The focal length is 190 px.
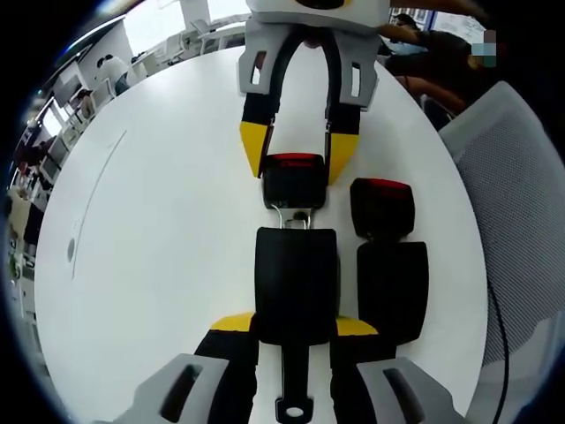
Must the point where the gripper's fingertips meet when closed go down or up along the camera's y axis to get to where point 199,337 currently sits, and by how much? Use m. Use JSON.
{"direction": "down", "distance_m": 0.033}

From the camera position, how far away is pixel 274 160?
0.149 meters

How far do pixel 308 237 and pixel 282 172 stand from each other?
0.059 meters

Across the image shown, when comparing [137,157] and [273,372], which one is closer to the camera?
[273,372]

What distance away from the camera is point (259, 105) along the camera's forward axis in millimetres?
120

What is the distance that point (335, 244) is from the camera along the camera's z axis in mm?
119

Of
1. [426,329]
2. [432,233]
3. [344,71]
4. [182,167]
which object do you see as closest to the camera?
[344,71]

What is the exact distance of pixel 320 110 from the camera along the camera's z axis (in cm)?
20.8

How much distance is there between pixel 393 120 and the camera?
206 mm

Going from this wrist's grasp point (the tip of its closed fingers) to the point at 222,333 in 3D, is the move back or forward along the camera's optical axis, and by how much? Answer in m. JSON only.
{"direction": "back", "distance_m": 0.037}

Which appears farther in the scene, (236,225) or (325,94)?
(325,94)

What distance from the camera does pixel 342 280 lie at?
13.6 centimetres

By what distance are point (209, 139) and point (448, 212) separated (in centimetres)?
29.4

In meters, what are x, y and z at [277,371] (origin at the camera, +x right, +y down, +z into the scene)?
(-0.010, 0.112, 0.112)

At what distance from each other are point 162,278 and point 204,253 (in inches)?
1.99

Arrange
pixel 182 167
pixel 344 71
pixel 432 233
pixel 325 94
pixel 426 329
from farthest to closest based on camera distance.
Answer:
pixel 325 94, pixel 182 167, pixel 432 233, pixel 426 329, pixel 344 71

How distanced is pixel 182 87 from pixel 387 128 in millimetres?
398

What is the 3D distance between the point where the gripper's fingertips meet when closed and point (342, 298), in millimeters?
40

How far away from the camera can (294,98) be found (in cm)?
21.9

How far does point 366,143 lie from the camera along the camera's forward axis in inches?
7.34

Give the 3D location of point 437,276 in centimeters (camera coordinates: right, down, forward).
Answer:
(14.1, 4.9, 13.3)

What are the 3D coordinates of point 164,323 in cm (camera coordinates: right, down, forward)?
(-11.2, 8.8, 12.2)

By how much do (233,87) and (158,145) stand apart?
0.154m

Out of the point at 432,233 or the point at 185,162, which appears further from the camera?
the point at 185,162

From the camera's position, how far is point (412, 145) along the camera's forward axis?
190mm

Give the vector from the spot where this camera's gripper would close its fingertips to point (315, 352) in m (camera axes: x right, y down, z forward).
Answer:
(0.016, 0.038, 0.001)

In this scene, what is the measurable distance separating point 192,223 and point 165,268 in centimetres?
5.1
